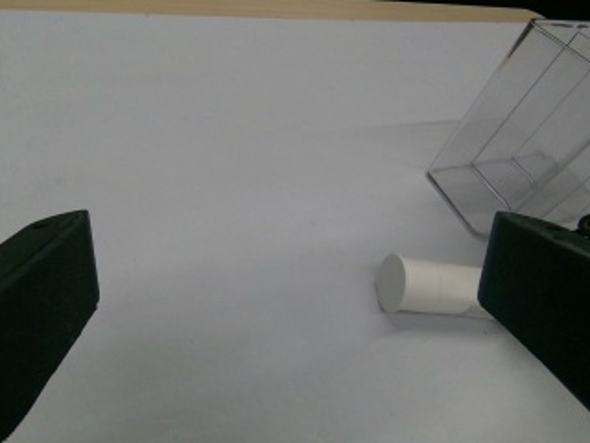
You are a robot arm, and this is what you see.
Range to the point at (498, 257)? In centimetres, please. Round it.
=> 9
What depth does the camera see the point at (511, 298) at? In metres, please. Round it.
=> 0.09
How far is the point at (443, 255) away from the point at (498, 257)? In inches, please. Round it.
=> 6
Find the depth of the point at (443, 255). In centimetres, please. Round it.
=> 23
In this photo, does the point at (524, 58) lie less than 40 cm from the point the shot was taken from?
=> Yes
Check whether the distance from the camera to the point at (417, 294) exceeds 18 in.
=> No
